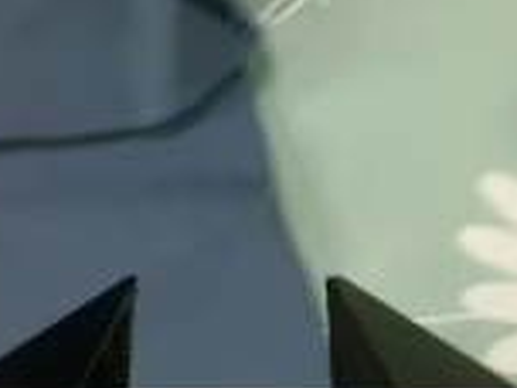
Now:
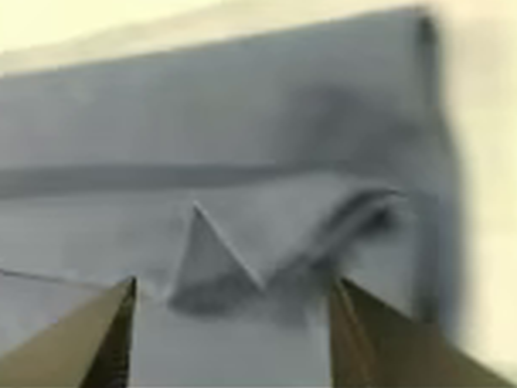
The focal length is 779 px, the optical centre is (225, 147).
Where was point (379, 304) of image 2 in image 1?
on the gripper
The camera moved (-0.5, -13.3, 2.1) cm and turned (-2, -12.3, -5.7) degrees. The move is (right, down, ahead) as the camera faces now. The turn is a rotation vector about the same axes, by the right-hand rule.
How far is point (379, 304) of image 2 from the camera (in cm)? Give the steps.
Match in image 1: it moves with the camera, so can't triangulate
Estimated depth ≈ 17.7 cm
